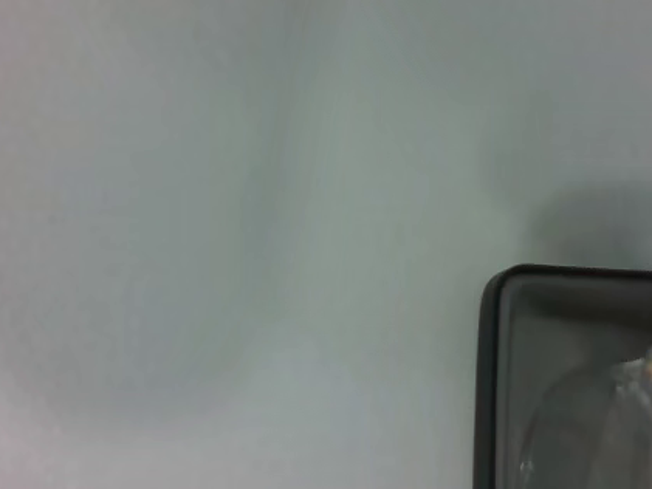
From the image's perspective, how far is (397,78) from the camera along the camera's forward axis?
0.825ft

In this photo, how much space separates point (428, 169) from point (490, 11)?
0.047 meters

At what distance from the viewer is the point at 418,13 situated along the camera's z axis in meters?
0.254

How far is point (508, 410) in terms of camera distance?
0.777 ft

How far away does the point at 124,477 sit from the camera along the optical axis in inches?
9.18

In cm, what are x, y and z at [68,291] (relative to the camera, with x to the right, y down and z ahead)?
(-6.4, 1.2, 23.6)

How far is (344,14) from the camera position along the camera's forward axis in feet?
0.826

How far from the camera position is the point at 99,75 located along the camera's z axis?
24.3cm

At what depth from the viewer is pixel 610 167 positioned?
0.836 ft

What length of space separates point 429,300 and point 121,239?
81 millimetres

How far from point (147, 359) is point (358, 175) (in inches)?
2.82

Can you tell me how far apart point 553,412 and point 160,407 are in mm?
99

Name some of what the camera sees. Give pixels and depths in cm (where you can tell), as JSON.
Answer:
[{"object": "case", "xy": [487, 434], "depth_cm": 23.8}, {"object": "clear glasses", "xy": [609, 480]}]

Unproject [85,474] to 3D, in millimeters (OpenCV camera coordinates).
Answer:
(-58, 56, 232)

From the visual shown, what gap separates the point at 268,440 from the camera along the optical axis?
0.779ft
